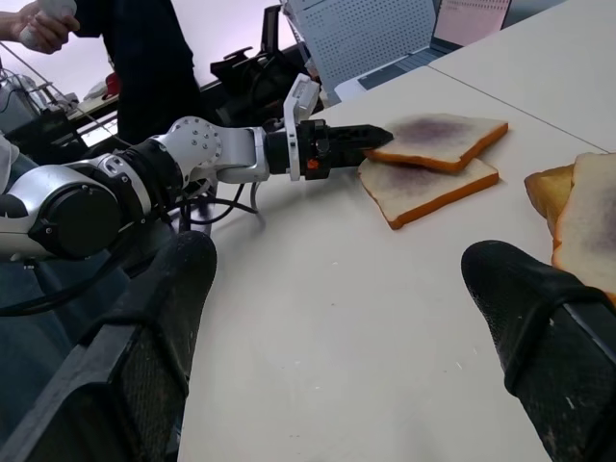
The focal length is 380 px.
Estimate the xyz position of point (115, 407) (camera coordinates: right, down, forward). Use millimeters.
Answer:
(-29, 27, 58)

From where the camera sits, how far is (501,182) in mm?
338

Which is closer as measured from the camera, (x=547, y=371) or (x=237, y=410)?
(x=547, y=371)

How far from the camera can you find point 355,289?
30.9 cm

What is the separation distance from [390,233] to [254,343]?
0.15 m

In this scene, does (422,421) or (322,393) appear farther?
(322,393)

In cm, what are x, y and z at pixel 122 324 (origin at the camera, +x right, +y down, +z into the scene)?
(-3.2, 1.6, 6.6)

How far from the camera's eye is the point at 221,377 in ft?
0.94

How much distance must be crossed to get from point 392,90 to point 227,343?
48.0cm

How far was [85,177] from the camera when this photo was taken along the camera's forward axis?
30.7cm

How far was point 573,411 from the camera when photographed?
0.06 meters

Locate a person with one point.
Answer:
(145, 58)

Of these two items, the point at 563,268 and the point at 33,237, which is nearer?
the point at 563,268

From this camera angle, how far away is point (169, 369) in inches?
2.84

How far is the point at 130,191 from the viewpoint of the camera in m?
0.34

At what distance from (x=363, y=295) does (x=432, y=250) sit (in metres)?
0.07

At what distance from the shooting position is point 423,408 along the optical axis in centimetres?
21.1

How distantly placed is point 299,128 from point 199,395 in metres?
0.28
